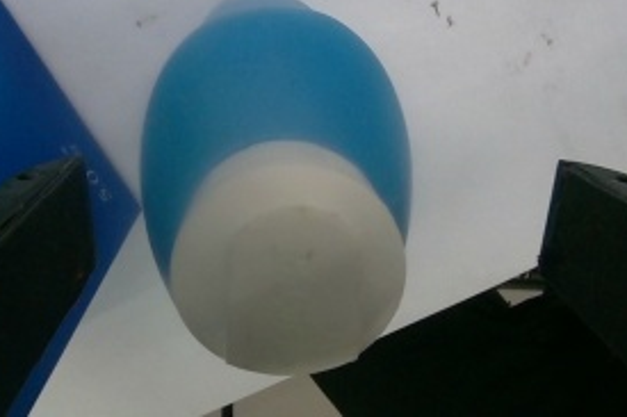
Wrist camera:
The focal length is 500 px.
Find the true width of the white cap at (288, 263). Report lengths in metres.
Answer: Approximately 0.030 metres
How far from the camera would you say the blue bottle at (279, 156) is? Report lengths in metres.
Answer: Approximately 0.066 metres
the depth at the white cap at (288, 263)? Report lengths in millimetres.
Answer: Approximately 56 millimetres
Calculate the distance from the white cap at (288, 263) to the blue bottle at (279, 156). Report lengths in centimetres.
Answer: Approximately 1.5 centimetres
